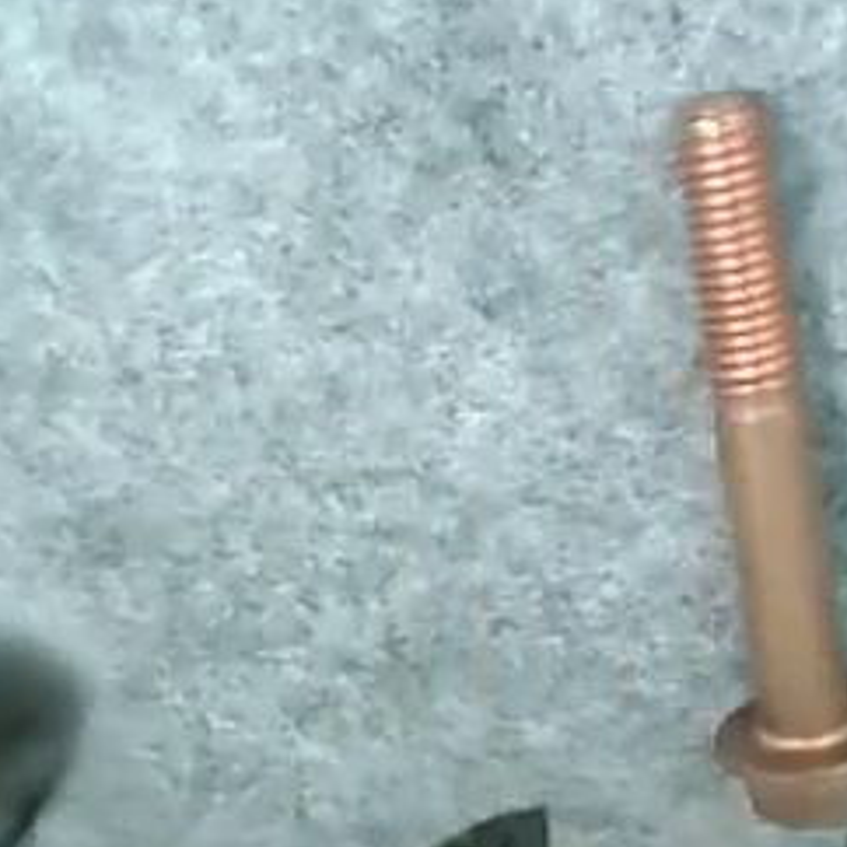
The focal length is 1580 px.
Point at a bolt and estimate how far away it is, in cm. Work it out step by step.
Pixel: (764, 456)
Edge pixels: (759, 100), (815, 826)
Size in the image = √((815 − 759)² + (826 − 100)²) = 728 px
Physical size ≈ 7.7 cm
Distance from the camera = focal length × physical size ÷ size in the image = 1580 × 7.7 ÷ 728 = 16.7 cm
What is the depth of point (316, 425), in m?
0.17
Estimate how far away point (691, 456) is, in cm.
16.7
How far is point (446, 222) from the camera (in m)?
0.16
